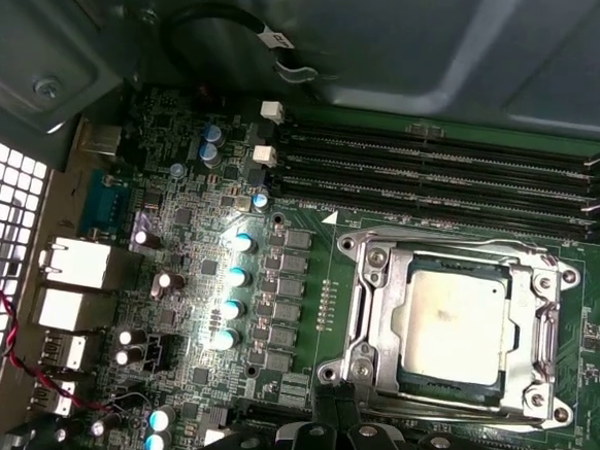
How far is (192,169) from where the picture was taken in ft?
0.621

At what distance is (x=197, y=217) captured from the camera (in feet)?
0.608

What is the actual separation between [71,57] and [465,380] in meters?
0.179

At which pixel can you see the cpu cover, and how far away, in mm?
(544, 333), 162 mm

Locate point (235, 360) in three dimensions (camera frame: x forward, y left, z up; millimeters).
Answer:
(173, 27, -58)

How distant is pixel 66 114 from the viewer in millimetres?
143

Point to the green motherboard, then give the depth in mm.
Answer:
(196,226), 185 mm

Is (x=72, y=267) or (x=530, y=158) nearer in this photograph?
(x=72, y=267)

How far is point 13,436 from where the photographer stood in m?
0.147

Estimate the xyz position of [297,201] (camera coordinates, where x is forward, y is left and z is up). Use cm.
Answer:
(18.4, 0.1, 1.1)

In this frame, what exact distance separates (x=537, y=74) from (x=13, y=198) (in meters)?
0.189

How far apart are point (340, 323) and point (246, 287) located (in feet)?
0.142

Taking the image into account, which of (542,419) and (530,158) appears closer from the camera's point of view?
(542,419)

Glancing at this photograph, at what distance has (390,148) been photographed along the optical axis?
7.23 inches

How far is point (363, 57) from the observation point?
0.159m

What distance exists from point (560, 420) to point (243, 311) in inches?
5.35

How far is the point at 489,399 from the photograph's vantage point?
0.160m

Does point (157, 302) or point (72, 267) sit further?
point (157, 302)

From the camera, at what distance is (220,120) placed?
0.634 ft
